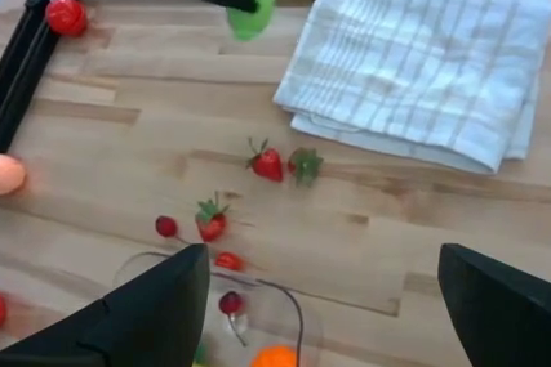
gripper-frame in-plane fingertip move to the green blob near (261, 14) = left: 1.7 inches, up: 2.9 inches
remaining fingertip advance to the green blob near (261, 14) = 13.7 inches
